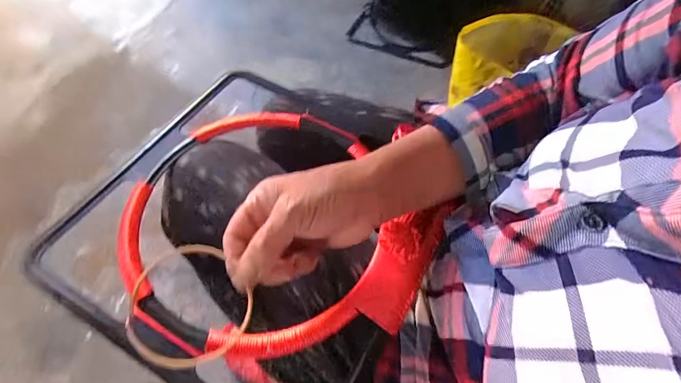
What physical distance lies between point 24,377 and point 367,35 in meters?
1.11

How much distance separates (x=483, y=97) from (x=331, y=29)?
42.01 inches

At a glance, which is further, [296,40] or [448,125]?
[296,40]

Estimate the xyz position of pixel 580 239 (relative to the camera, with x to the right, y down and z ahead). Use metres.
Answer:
(0.140, 0.028, 0.222)

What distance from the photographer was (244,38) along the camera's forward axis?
125.3 centimetres

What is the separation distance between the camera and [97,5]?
1401 millimetres

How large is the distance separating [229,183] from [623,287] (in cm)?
33.5

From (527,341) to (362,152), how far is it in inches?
10.40

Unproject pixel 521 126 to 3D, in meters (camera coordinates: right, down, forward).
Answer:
(0.155, -0.056, 0.326)

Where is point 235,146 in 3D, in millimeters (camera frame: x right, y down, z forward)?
(-124, -53, 447)

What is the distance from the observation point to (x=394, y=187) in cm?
30.9

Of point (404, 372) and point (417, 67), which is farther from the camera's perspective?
point (417, 67)

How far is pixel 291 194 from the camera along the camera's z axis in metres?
0.27

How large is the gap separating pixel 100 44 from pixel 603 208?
147.4 cm

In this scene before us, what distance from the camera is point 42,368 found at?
0.71 m

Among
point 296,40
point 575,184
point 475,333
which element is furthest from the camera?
point 296,40

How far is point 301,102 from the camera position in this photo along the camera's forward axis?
497 millimetres

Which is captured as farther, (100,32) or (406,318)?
(100,32)

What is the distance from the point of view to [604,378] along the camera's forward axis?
190 millimetres

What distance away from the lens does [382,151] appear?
0.31m

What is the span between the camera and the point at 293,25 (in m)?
1.26

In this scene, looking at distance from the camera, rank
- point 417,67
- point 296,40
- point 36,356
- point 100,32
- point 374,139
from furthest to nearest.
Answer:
point 100,32 > point 296,40 > point 417,67 > point 36,356 > point 374,139

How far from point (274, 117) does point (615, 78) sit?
0.33 meters
